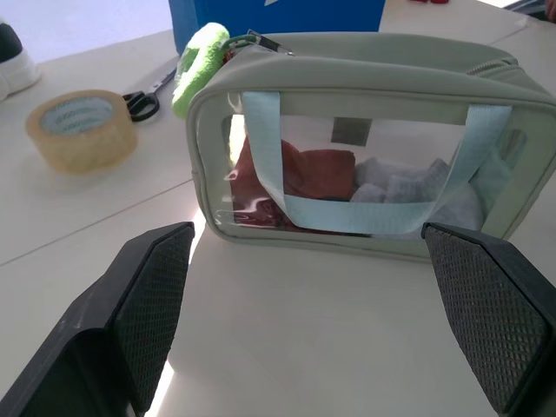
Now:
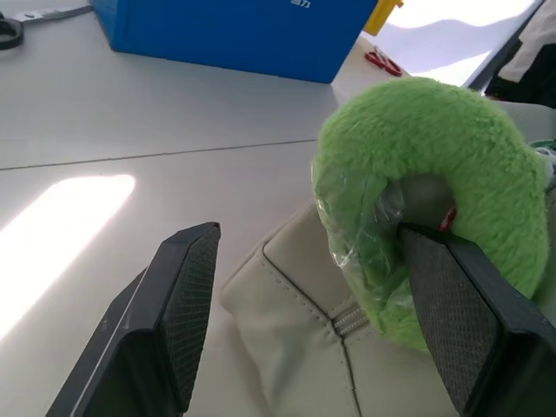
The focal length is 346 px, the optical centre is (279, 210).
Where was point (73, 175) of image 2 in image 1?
hidden
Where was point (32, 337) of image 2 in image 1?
[227, 259]
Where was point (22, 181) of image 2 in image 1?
[190, 187]
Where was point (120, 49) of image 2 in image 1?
hidden
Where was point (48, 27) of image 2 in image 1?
[163, 88]
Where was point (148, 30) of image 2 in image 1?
hidden
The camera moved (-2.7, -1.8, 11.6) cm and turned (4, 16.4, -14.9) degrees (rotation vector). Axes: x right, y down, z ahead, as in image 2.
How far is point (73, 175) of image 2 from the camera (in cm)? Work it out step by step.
In image 1: hidden, so can't triangulate
Estimated depth ≈ 22.6 cm
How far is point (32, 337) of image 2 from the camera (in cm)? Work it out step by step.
In image 1: (227, 259)
Lens distortion: small
Corrected for the turn = (227, 259) rotated by (-4, -16.4, 14.9) degrees = (102, 259)
Parallax in y = 259 − 337 = -78 px
Pixels from centre = 259 − 210 = 49 px
Depth = (focal length × move down − pixels from centre × move ahead) ÷ parallax = (346 × (-1.8) − 49 × 11.6) ÷ (-78) = (-622.8 − 568.4) ÷ (-78) = -1191.2 ÷ (-78) = 15.3 cm
